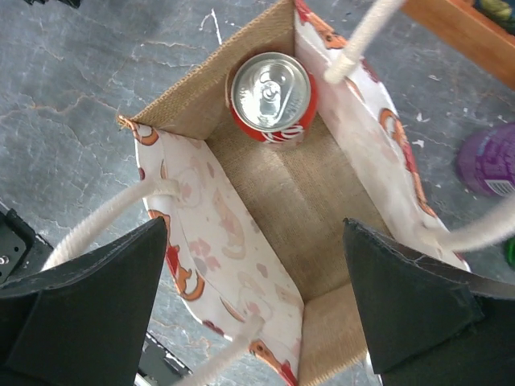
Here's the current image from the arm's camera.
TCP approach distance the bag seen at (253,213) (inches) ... 4
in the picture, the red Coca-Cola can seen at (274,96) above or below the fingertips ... above
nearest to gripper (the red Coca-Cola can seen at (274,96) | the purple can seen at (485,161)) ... red Coca-Cola can
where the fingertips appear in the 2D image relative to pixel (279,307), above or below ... above
